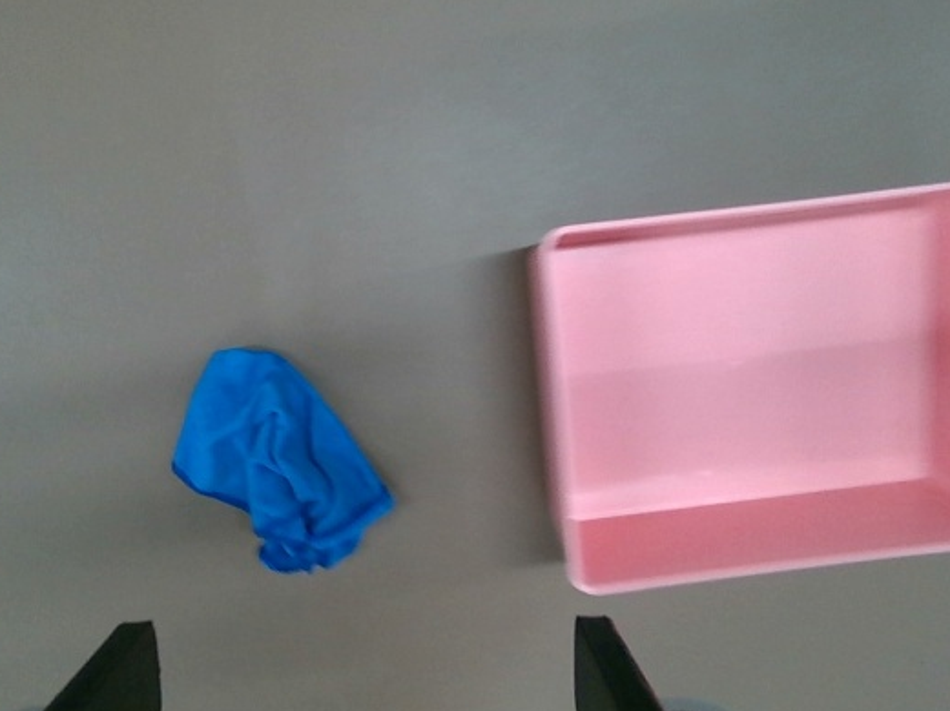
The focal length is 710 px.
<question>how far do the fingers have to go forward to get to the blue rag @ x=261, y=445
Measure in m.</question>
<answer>0.344 m</answer>
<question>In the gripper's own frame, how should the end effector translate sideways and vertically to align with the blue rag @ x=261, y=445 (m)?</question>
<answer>left: 0.096 m, down: 0.031 m</answer>
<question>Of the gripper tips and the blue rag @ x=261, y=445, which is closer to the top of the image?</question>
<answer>the blue rag @ x=261, y=445</answer>
